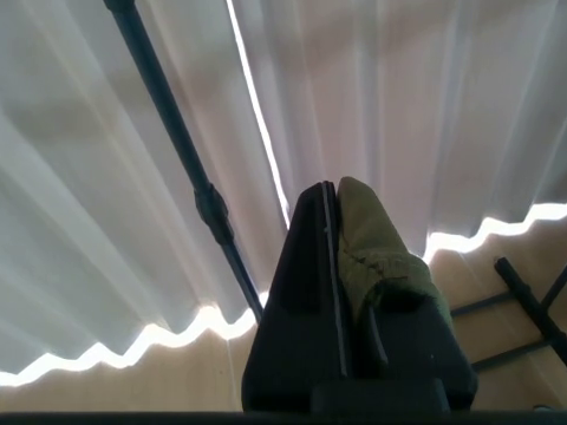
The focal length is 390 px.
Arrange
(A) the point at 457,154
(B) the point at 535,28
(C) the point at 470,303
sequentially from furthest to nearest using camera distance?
1. (C) the point at 470,303
2. (A) the point at 457,154
3. (B) the point at 535,28

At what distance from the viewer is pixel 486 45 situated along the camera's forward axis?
0.741m

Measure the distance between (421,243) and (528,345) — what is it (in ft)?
1.291

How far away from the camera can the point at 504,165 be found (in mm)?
1004

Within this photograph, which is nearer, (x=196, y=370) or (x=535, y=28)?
(x=535, y=28)

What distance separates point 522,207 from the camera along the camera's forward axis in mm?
1171

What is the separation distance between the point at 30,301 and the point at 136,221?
0.374 meters

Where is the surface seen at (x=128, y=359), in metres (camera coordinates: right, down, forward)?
(-0.478, 0.452, 1.214)

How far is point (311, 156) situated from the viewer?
0.843 meters

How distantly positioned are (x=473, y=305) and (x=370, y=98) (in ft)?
2.371

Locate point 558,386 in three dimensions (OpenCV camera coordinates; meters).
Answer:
(0.699, 0.445, 0.940)

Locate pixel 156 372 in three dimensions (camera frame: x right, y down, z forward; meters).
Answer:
(-0.379, 0.477, 1.173)

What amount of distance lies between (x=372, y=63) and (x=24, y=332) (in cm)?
111.3

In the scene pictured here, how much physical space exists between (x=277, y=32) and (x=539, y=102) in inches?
26.08

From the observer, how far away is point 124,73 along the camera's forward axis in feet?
2.041

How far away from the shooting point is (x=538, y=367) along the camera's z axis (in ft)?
3.199

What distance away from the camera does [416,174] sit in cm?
93.9

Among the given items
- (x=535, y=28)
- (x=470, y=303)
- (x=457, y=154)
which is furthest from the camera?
(x=470, y=303)

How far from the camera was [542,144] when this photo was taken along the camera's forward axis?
3.217 ft

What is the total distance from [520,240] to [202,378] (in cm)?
108.4

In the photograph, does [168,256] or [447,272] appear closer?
[168,256]

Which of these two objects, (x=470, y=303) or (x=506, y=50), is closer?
(x=506, y=50)

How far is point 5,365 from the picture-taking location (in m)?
1.185
